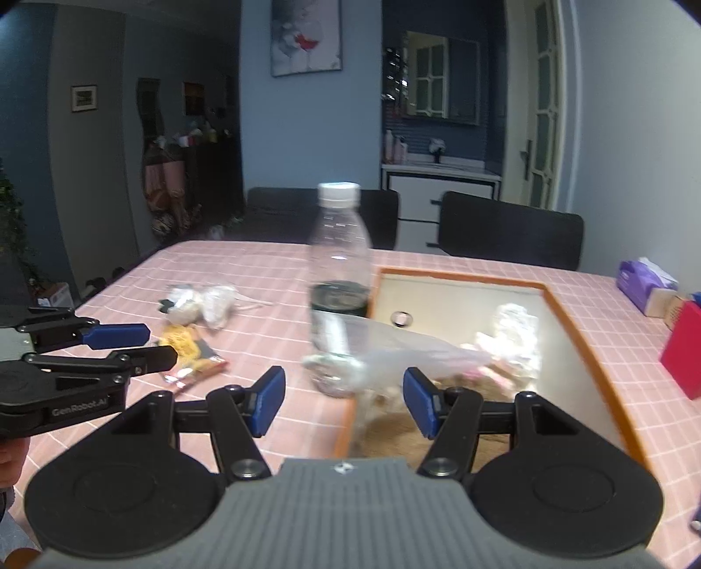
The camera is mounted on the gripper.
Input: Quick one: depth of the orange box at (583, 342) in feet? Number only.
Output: 0.8
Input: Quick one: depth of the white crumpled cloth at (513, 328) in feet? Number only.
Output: 1.0
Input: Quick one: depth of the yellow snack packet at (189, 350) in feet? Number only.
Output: 1.2
